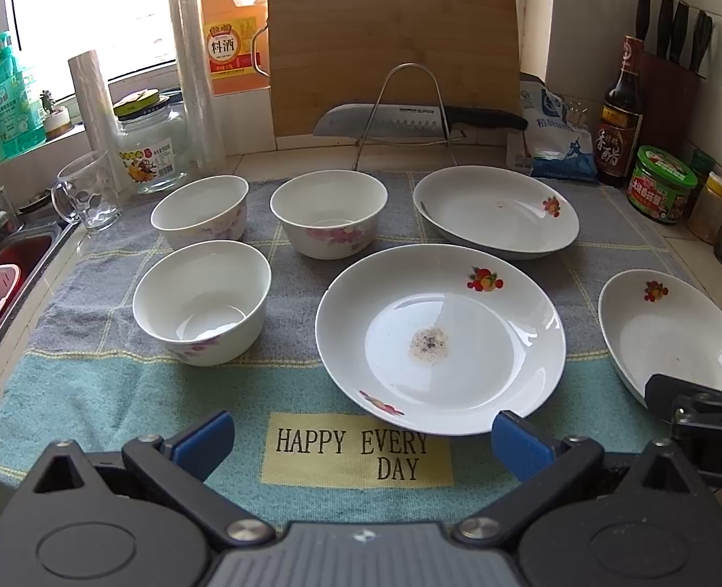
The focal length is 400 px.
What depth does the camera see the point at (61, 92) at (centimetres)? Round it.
About 55 centimetres.

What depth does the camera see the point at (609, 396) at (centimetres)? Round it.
About 26 centimetres.

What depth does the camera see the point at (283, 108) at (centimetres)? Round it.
About 50 centimetres.

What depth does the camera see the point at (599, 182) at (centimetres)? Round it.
About 53 centimetres.

